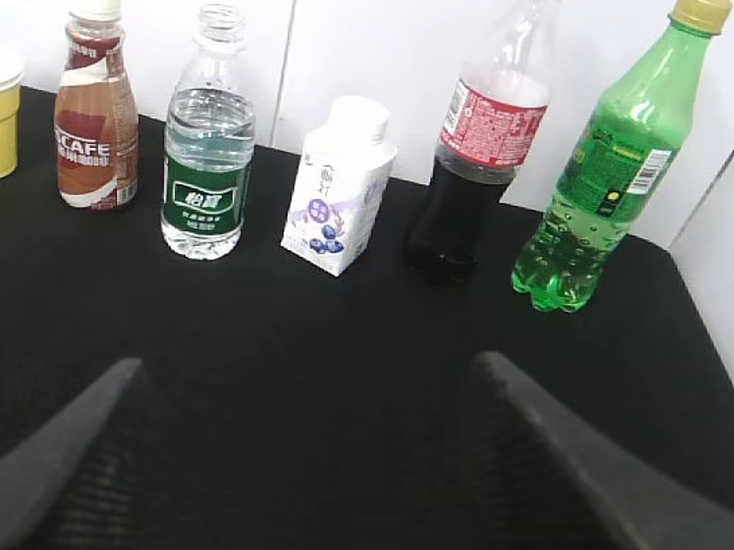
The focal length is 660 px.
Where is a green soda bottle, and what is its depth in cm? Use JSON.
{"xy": [601, 162], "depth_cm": 43.5}
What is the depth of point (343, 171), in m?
0.453
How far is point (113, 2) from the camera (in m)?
0.424
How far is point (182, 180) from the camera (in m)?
0.443
